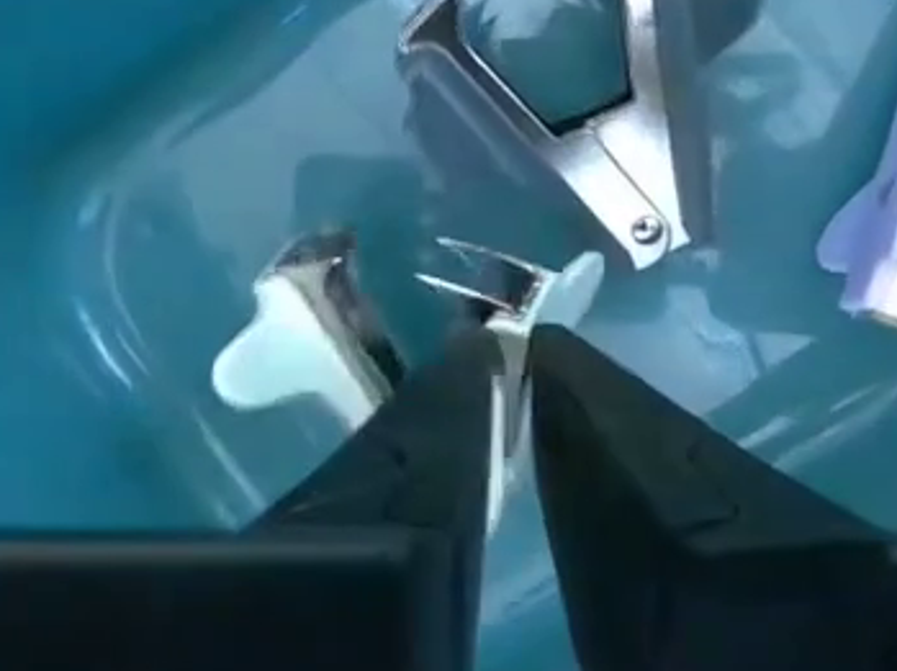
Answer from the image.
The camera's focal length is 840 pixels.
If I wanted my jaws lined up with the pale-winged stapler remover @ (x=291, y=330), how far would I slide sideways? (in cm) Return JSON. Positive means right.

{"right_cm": -3}

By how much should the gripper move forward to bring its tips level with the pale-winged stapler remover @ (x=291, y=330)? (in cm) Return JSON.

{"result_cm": 2}

